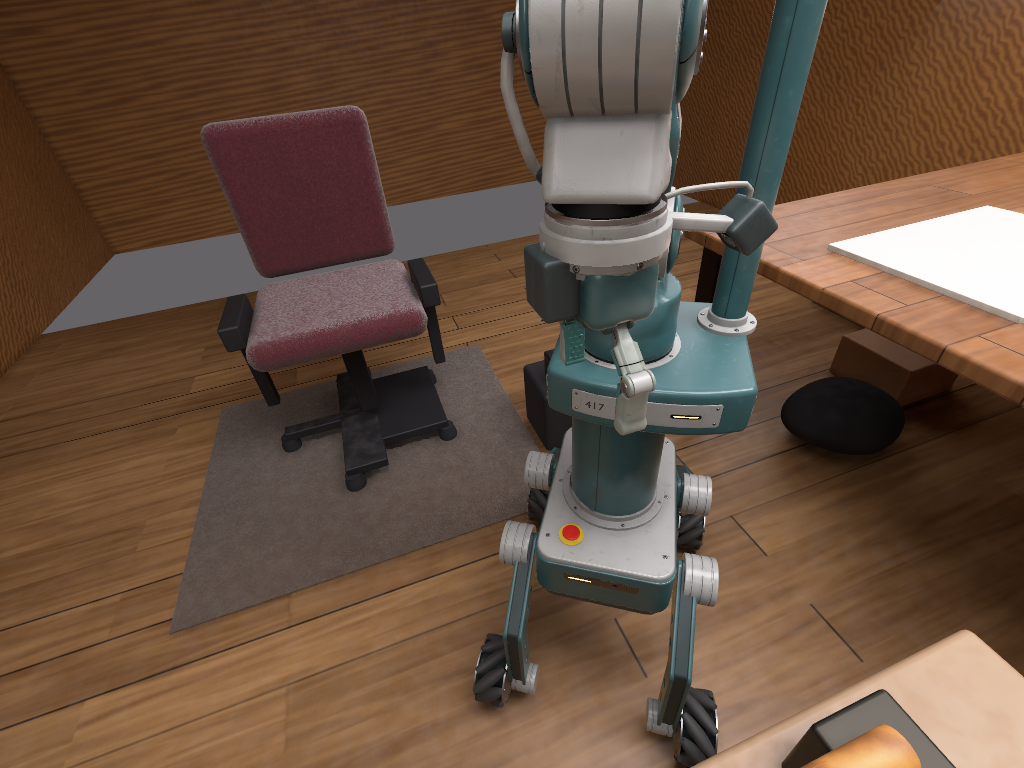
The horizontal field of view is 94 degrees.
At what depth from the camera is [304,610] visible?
1325 mm

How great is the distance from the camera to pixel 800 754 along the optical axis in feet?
1.19

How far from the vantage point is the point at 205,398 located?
7.162 feet

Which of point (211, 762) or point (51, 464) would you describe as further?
point (51, 464)

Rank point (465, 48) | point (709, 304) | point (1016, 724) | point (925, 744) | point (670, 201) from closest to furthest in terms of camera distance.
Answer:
point (925, 744), point (1016, 724), point (670, 201), point (709, 304), point (465, 48)

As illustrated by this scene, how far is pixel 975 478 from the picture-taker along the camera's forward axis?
1.50 metres

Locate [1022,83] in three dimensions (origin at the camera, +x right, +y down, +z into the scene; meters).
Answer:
(2.054, -1.209, 1.923)

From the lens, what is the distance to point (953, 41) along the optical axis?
6.867 feet

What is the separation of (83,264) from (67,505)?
2660 mm

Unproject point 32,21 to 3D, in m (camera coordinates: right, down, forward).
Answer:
(-3.115, -2.355, 3.104)

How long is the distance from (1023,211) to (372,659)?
6.867ft

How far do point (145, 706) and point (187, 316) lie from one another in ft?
7.74

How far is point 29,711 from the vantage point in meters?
1.17

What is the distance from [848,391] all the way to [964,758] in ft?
4.57

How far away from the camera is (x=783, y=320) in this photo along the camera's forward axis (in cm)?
233.2

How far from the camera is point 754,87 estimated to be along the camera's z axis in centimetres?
310.7

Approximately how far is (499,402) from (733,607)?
1.09 m

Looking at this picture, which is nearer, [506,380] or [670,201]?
[670,201]

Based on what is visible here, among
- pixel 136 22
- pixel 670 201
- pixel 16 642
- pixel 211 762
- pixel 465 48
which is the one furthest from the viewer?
pixel 465 48

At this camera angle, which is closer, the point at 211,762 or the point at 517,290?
the point at 211,762

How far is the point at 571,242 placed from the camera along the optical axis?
234 mm

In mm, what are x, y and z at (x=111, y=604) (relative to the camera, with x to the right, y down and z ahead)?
(-1161, 639, 1385)

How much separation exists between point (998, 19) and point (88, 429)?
163.75 inches
